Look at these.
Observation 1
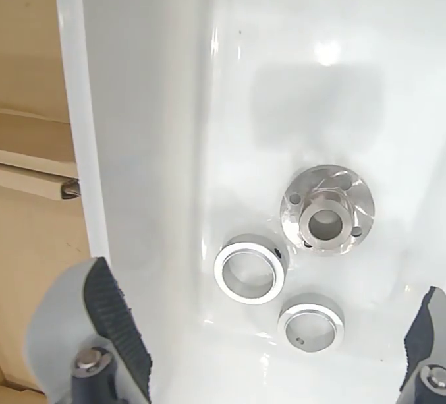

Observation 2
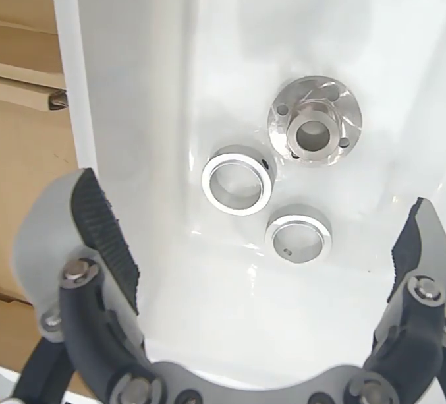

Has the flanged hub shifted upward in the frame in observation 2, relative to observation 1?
yes
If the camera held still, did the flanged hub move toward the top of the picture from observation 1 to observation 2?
yes
